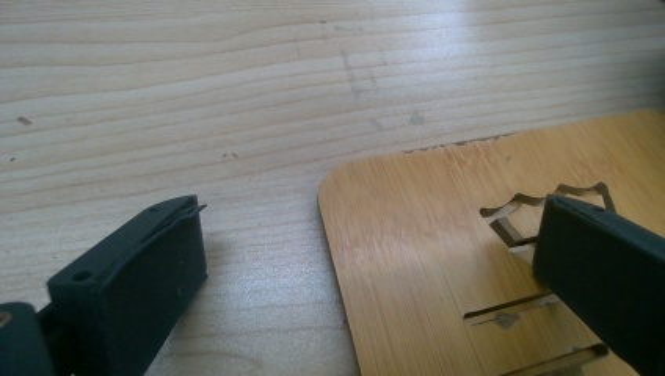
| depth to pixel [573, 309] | 3 inches |
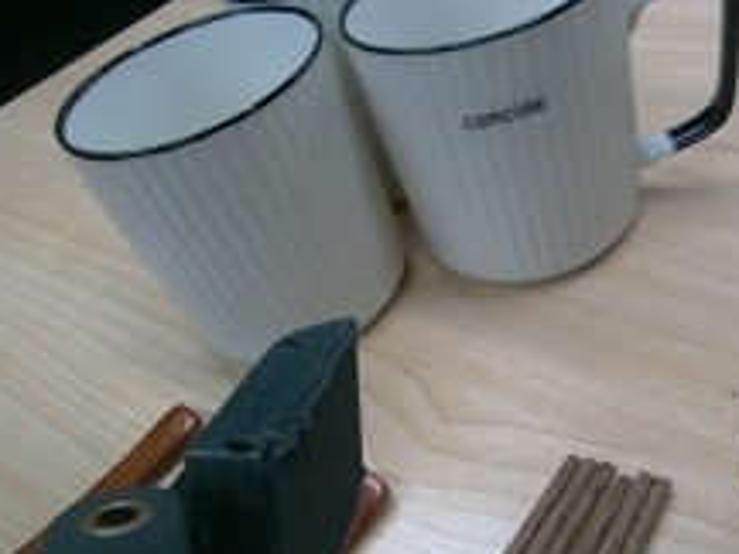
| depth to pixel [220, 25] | 11 inches |
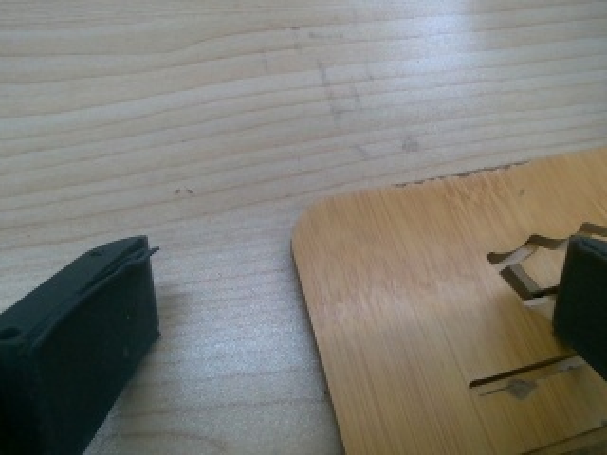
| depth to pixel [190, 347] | 4 inches |
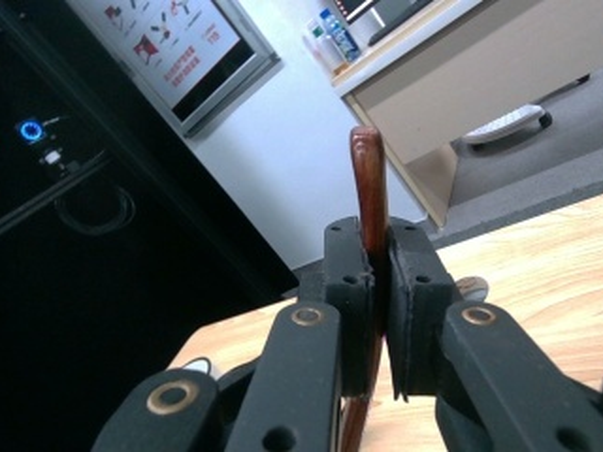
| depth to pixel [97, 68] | 60 inches |
